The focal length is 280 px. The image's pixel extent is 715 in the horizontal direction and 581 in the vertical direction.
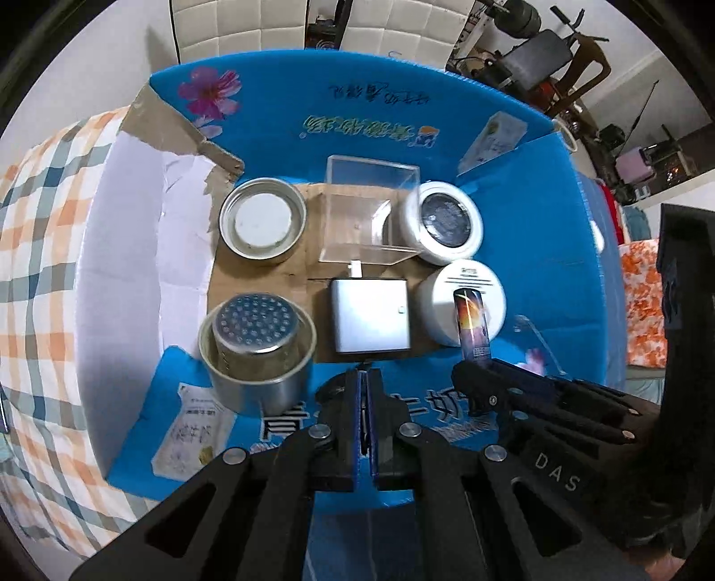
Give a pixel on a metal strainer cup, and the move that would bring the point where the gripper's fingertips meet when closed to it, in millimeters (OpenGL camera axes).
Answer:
(257,347), offset (-51, 14, 1)

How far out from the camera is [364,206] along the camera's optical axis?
22.4 centimetres

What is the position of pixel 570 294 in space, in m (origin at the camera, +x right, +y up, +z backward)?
(0.167, 0.008, -0.169)

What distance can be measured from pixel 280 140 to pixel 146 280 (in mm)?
139

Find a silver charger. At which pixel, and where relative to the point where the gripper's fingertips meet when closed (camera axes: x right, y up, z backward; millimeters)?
(371, 315), offset (9, 27, -58)

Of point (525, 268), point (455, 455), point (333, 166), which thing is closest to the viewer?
point (455, 455)

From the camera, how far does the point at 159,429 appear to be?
116 millimetres

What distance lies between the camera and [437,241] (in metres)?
0.202

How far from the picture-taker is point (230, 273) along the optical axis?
0.195m

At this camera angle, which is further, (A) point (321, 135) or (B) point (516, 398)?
(A) point (321, 135)

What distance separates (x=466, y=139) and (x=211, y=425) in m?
0.278

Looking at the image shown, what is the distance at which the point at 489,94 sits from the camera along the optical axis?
14.3 cm

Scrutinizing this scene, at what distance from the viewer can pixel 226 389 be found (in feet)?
0.431

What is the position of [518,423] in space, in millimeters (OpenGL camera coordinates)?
(65, -48, -90)

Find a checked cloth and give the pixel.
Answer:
(49, 250)

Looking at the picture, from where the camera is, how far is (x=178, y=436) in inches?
4.61

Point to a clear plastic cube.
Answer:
(367,215)

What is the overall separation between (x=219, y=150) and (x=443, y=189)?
0.185 meters

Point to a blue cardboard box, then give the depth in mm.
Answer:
(559, 215), 171 mm

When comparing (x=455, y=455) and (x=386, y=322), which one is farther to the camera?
(x=386, y=322)

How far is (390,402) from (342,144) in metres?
0.186

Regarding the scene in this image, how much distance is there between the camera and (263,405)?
0.139 meters

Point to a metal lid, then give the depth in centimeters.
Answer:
[262,221], 18.0 centimeters
